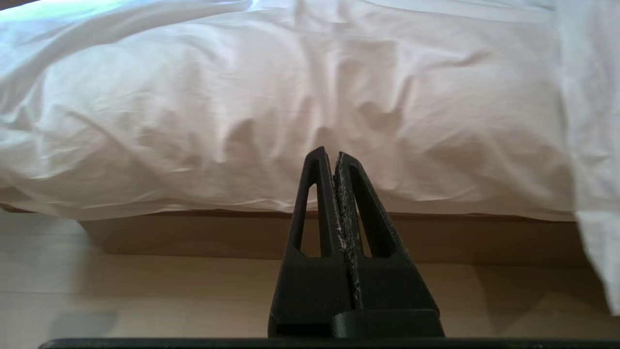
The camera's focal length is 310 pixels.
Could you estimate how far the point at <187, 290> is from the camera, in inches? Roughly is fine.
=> 34 inches
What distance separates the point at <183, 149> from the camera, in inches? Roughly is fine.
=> 20 inches
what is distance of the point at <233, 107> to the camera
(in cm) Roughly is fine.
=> 49 centimetres
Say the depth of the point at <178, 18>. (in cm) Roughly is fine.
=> 66 centimetres
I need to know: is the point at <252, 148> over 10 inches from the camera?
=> yep
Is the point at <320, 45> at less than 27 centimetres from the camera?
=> nope
